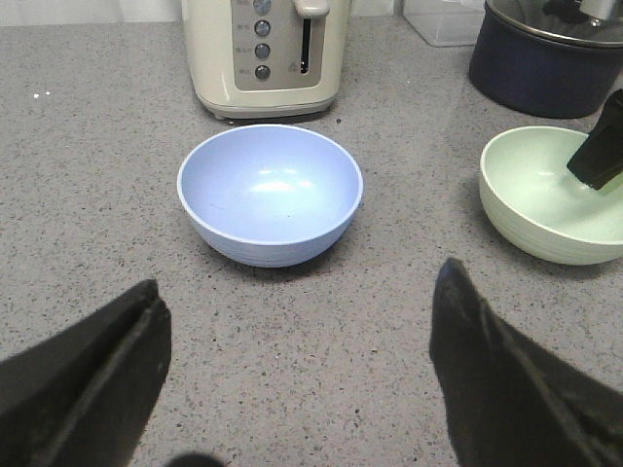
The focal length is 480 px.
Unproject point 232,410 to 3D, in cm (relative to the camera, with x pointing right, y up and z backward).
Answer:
(-4.6, -11.5, -27.8)

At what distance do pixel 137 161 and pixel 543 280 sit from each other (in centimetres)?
35.4

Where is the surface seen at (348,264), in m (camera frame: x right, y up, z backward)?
(0.028, -0.040, -0.363)

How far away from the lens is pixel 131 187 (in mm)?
411

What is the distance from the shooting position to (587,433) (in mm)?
67

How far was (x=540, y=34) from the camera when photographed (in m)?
0.480

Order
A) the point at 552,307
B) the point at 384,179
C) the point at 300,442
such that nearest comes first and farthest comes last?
the point at 300,442 < the point at 552,307 < the point at 384,179

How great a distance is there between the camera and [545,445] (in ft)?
0.240

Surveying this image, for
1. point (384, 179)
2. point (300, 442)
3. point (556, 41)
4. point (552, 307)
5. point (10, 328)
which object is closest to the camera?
point (300, 442)

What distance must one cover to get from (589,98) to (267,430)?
1.571ft

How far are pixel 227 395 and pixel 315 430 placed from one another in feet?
0.182

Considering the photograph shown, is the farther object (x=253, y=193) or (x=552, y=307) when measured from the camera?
(x=253, y=193)

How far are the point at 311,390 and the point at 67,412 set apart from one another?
0.764 feet

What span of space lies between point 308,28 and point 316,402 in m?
0.307

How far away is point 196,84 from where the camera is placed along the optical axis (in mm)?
476

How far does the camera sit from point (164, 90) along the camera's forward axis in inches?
20.70

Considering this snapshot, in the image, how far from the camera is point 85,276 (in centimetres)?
33.9

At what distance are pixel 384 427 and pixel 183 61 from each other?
0.472m

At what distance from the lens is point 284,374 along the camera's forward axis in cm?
29.5

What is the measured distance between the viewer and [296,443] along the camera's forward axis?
10.49 inches

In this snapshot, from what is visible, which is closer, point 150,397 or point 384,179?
point 150,397

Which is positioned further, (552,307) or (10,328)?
(552,307)

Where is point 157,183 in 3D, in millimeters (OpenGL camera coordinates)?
(-135, 25, -416)
